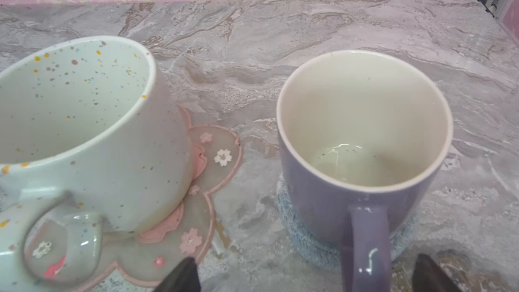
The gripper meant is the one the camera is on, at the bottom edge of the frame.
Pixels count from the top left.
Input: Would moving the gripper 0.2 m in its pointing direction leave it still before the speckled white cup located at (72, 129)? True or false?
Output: False
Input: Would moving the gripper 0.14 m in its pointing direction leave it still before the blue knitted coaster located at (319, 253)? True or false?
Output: False
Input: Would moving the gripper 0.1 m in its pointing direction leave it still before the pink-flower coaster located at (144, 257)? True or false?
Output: False
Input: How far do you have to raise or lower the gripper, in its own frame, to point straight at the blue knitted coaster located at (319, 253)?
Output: The up/down move of the end effector in its own frame that lines it up with the blue knitted coaster located at (319, 253) is 2.8 in down.
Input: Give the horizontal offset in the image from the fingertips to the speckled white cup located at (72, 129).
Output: Laterally, the speckled white cup located at (72, 129) lies away from the gripper tips by 6.3 in left.
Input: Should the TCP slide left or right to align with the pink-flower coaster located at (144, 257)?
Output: The pink-flower coaster located at (144, 257) is positioned to the gripper's left.
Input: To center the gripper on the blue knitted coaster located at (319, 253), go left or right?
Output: With respect to the fingers, the blue knitted coaster located at (319, 253) is located on the right.
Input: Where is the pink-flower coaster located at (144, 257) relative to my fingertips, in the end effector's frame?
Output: The hand-frame displacement from the fingertips to the pink-flower coaster located at (144, 257) is 4.1 in left, 3.0 in down and 2.5 in forward.
